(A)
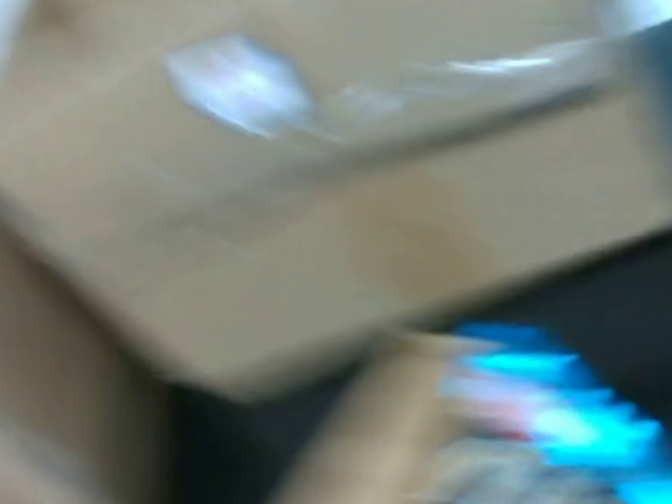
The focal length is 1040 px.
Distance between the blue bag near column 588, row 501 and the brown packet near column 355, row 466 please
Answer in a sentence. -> The straight-line distance between the blue bag near column 588, row 501 and the brown packet near column 355, row 466 is 0.122 m.
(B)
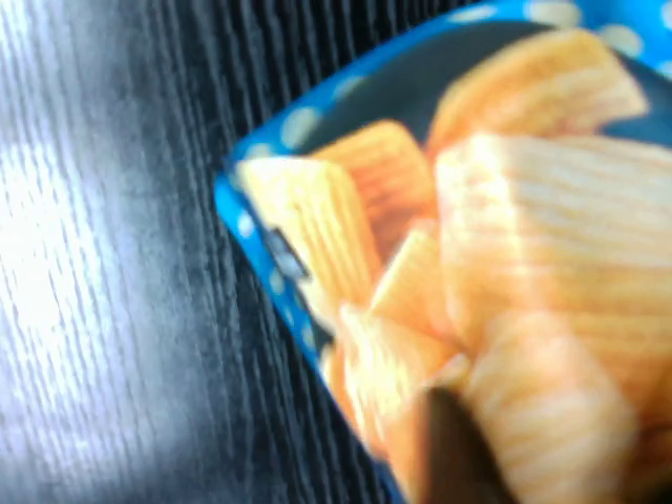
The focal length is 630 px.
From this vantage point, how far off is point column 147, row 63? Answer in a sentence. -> From the viewpoint of this photo, point column 147, row 63 is 0.134 m away.
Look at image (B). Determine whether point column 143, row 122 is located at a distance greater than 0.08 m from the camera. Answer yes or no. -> Yes
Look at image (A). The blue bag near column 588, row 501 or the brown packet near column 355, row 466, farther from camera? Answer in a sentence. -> Out of the blue bag near column 588, row 501 and the brown packet near column 355, row 466, the one further from the camera is the brown packet.
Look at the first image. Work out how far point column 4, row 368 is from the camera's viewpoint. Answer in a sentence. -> The camera is separated from point column 4, row 368 by 0.493 m.
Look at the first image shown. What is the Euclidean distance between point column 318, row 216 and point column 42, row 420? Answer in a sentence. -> The distance from point column 318, row 216 to point column 42, row 420 is 0.163 m.
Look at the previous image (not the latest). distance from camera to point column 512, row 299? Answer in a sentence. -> From the lens, point column 512, row 299 is about 0.502 m away.
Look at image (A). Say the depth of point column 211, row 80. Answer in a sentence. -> Relative to the camera, point column 211, row 80 sits at a depth of 0.444 m.
